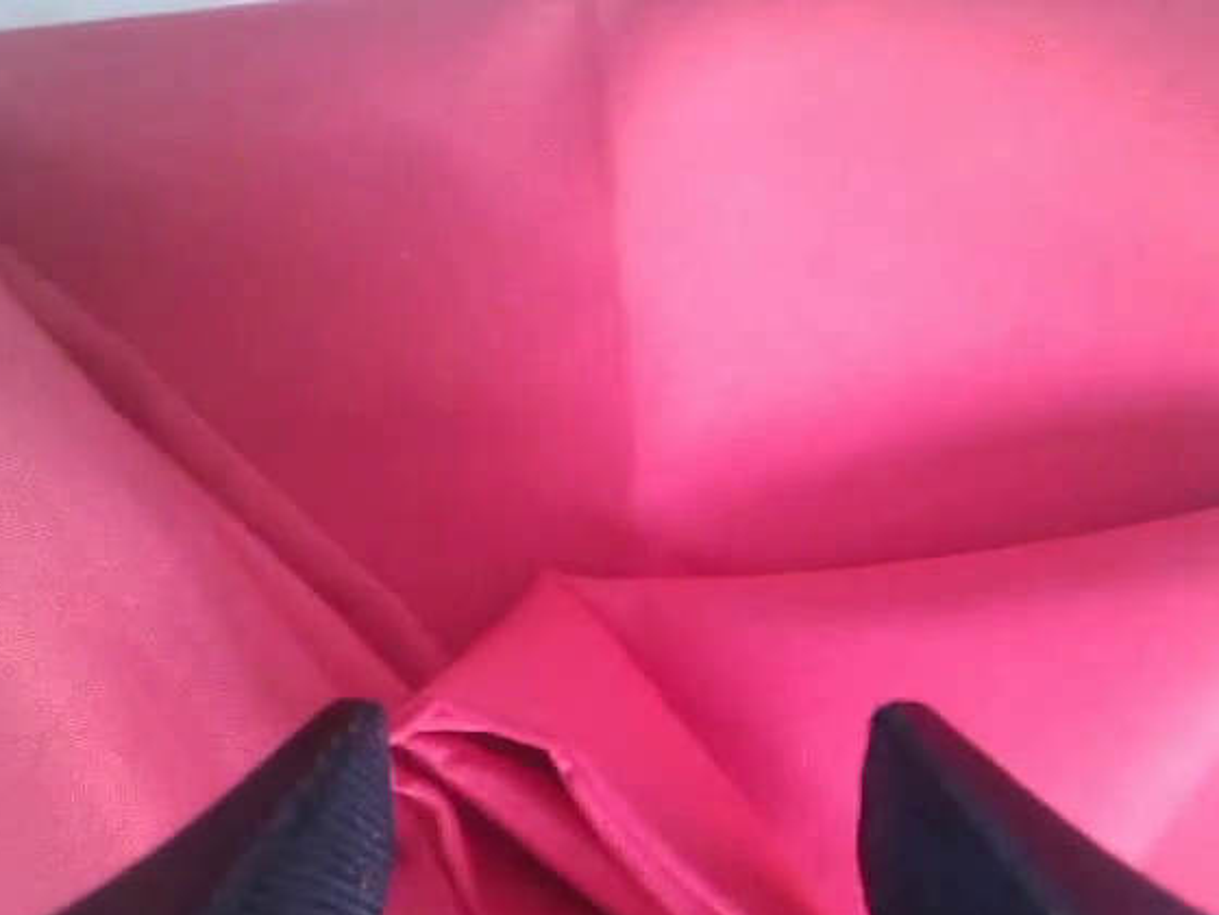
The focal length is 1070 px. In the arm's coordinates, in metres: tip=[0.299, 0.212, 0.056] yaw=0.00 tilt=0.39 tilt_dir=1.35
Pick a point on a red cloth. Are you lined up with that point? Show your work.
Red cloth: at (876, 336)
Spot straight below the gripper: (589, 683)
Gap right in the image ≈ 0.051 m
Gap up in the image ≈ 0.062 m
Image right, in the arm's axes = (cos(yaw), sin(yaw)) = (cos(0.00), sin(0.00)) = (1.000, 0.000)
Image up, in the arm's axes = (-sin(yaw), cos(yaw)) = (0.000, 1.000)
Move = gap right × image right + gap up × image up = 0.051 × (1.000, 0.000) + 0.062 × (0.000, 1.000) = (0.051, 0.062) m
Goal = tip + move = (0.299, 0.212) + (0.051, 0.062) = (0.350, 0.274) m
Distance to move = √(0.051² + 0.062²) = 0.080 m
Lined up (within 0.02 m)? 0.080 ≥ 0.02, so no
